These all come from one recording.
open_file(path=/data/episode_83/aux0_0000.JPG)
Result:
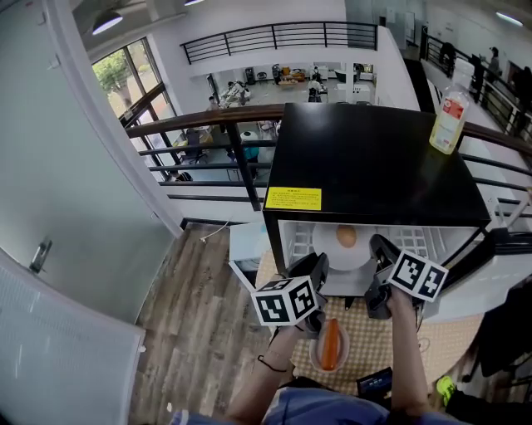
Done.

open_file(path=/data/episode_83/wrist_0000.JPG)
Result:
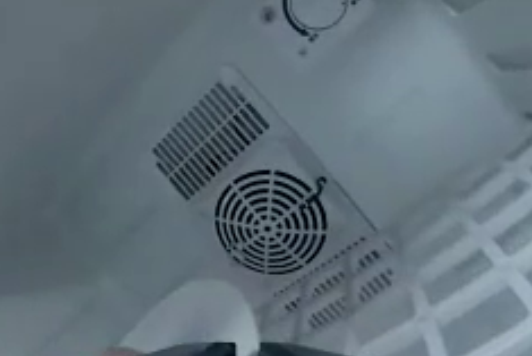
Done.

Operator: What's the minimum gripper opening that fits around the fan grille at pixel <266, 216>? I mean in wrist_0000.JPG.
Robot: 8.4 cm.
